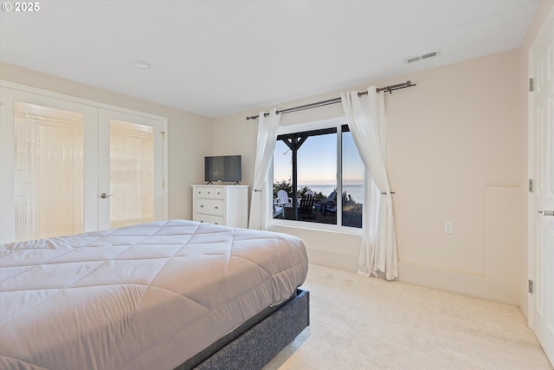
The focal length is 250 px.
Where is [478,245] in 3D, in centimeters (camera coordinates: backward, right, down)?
(-250, 201, 61)

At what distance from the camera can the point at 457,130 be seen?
2.60 metres

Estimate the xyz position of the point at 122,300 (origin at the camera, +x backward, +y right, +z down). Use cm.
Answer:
(-91, -56, 42)

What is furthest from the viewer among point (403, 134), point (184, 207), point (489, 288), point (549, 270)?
point (184, 207)

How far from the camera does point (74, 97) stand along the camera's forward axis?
10.2ft

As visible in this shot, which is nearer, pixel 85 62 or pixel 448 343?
pixel 448 343

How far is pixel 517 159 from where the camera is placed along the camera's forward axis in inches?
91.5

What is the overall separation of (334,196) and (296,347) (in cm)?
227

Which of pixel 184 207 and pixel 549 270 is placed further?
pixel 184 207

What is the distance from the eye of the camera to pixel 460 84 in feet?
8.46

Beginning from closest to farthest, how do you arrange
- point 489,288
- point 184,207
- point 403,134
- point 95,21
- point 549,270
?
point 549,270
point 95,21
point 489,288
point 403,134
point 184,207

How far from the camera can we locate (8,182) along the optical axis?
8.77ft

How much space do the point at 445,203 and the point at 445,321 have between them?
120 cm

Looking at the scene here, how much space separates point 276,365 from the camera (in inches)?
60.2

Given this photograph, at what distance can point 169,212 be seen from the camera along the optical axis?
4.17m

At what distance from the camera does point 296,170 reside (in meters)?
4.00

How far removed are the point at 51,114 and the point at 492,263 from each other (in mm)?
5032

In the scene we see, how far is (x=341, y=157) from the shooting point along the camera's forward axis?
3541 mm

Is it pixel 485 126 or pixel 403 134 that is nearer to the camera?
pixel 485 126

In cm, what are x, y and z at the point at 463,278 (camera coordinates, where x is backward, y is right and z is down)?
(-251, 188, 94)

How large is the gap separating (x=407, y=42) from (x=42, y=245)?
3219 millimetres

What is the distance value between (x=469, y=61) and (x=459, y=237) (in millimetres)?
1806

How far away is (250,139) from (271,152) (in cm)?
58
